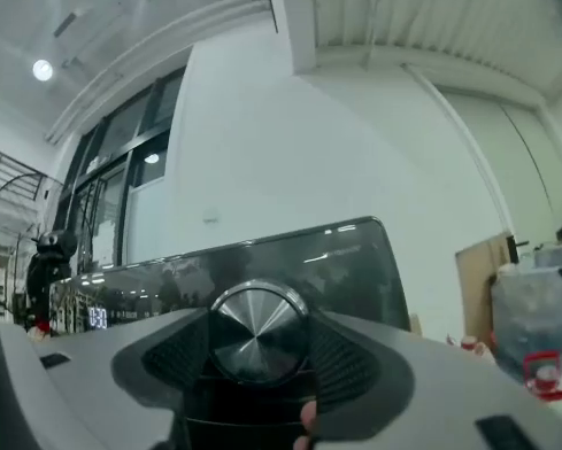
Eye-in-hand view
### Depth of the point at (143,122) from the viewer?
Approx. 6.0 ft.

### Measure the straight-line distance from the point at (272,137) to the point at (291,72).
Approx. 2.5 ft.

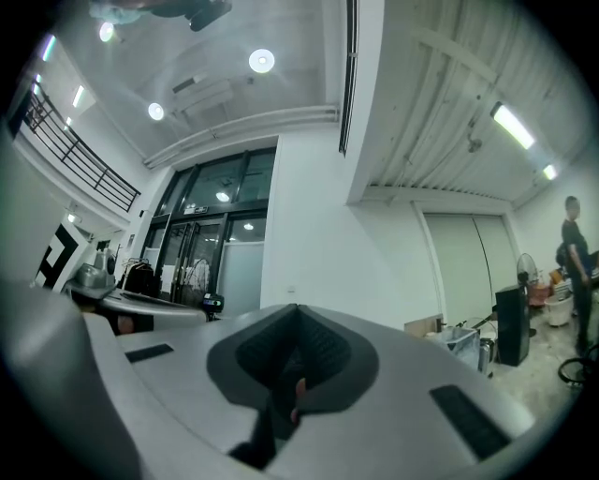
### Depth of the point at (241,187) from the viewer?
Approx. 9.2 ft.

### Measure the straight-line distance from the point at (361,303) to the point at (276,284).
Approx. 3.3 ft.

